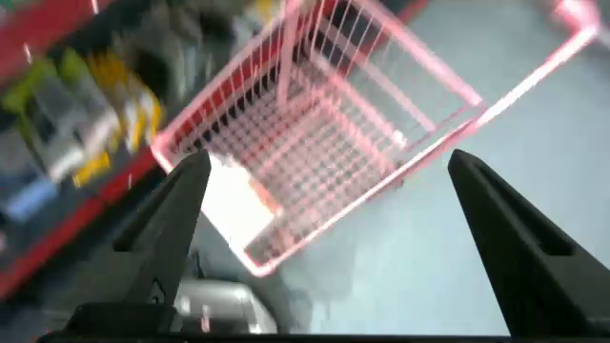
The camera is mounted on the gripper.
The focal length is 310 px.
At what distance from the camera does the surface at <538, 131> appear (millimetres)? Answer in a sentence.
The camera is separated from the surface at <538, 131> by 1147 millimetres.

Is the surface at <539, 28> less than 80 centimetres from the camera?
No.

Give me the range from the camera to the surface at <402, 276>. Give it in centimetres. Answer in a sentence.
Along the camera's viewing axis, the surface at <402, 276> is 105.5 centimetres out.

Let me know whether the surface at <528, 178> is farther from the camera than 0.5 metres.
Yes.

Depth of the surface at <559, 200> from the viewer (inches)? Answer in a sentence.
The z-distance from the camera to the surface at <559, 200> is 43.8 inches.

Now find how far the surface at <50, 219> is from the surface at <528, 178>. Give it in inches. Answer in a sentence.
The distance separating the surface at <528, 178> and the surface at <50, 219> is roughly 58.4 inches.

